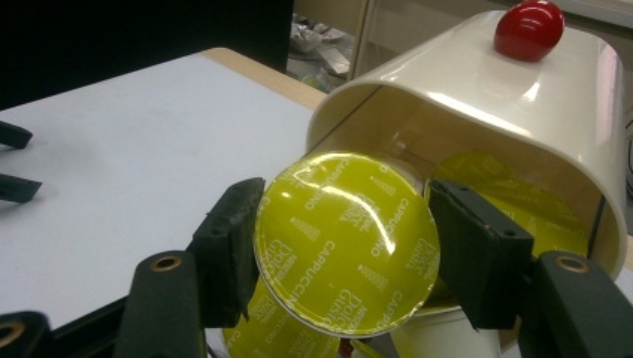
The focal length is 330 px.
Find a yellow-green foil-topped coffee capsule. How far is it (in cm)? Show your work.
Pixel: (348, 245)
Opposite edges: (346, 152), (346, 336)
Size in the image = 336 − 152 = 184 px
True size ≈ 5.0 cm
Distance from the camera = focal length × true size ÷ size in the image = 330 × 5.0 ÷ 184 = 9.0 cm
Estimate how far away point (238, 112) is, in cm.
46.7
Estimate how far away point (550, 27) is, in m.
0.135
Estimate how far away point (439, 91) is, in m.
0.116
